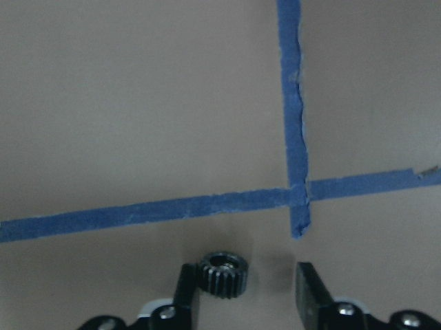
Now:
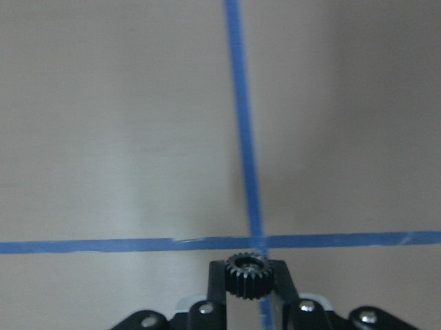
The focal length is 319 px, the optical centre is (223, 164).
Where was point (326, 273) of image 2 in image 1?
out of view
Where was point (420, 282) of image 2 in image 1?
[56, 295]
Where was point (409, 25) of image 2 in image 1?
out of view
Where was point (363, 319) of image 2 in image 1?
on the gripper
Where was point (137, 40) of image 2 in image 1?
out of view
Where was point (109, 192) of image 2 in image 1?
out of view
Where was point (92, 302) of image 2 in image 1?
out of view
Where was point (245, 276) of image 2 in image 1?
moved
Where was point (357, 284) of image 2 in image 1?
out of view
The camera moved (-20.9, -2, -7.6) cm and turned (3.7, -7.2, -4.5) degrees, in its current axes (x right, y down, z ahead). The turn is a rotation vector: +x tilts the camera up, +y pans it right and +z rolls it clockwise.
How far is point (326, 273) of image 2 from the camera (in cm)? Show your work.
Same point in image 1: out of view, so can't triangulate
Depth ≈ 23.7 cm
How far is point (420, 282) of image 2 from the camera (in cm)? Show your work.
Same point in image 1: (56, 295)
Lens distortion: small
With the camera's turn undone = (56, 295) rotated by (-3.7, 7.2, 4.5) degrees = (90, 300)
Parallax in x = 90 - 420 = -330 px
Pixels from centre = 90 - 223 = -133 px
Depth = (focal length · move right - pixels from centre · move ahead) / parallax = (319 · (-20.9) - (-133) · (-7.6)) / (-330) = (-6667.1 - 1010.8) / (-330) = -7677.9 / (-330) = 23.3 cm
